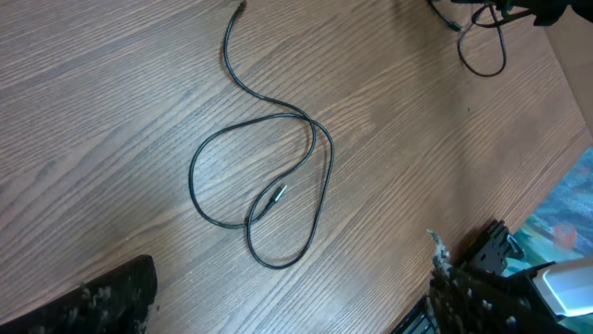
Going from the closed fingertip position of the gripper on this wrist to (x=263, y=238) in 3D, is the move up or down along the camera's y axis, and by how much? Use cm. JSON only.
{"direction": "down", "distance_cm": 6.8}

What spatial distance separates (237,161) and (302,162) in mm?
94

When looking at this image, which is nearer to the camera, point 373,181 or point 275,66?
point 275,66

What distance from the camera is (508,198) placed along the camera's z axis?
618 mm

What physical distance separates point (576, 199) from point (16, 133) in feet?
4.152

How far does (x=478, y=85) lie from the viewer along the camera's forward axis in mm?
605

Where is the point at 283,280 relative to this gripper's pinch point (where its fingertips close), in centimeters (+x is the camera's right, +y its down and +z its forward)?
(-2.0, 13.0, 34.1)

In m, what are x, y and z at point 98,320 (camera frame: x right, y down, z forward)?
(-0.046, 0.036, 0.069)

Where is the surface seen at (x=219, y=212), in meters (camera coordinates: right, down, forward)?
(-0.106, 0.062, 0.409)

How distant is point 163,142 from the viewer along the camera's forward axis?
38.9cm

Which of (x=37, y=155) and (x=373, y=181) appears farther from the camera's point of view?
(x=373, y=181)

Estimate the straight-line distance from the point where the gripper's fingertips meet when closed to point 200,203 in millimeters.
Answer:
332

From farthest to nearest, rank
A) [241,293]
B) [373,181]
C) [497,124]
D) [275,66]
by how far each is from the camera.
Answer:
[497,124] → [373,181] → [275,66] → [241,293]

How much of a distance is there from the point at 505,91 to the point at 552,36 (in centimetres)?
21.6

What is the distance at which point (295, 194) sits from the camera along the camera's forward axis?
1.476ft

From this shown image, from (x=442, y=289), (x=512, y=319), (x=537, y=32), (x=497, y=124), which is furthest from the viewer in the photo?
(x=537, y=32)

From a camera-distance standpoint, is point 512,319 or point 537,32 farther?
point 537,32

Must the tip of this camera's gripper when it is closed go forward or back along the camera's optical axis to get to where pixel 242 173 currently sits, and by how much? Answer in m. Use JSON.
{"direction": "forward", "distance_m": 0.328}

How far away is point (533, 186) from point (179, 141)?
719mm

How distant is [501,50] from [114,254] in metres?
0.798

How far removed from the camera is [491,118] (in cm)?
61.4

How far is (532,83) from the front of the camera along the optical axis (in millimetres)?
668

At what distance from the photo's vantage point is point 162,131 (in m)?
0.389

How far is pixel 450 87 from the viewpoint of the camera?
57.7cm

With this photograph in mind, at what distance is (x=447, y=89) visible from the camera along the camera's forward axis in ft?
1.879

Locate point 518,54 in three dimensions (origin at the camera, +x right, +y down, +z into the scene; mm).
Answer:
(487, -249, 657)

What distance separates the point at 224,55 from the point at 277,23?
102mm
